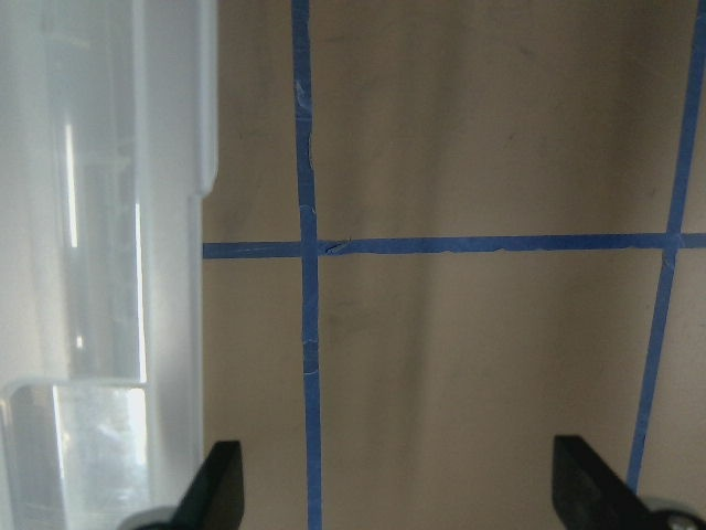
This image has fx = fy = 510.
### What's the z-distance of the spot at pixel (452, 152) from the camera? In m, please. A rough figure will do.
0.31 metres

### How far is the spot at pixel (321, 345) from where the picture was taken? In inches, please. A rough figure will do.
13 inches

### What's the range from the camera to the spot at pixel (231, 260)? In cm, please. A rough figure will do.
32 centimetres

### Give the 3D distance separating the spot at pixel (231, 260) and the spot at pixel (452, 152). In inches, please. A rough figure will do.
6 inches

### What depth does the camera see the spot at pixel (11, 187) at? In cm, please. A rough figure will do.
27 centimetres

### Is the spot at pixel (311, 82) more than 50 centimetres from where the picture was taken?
no

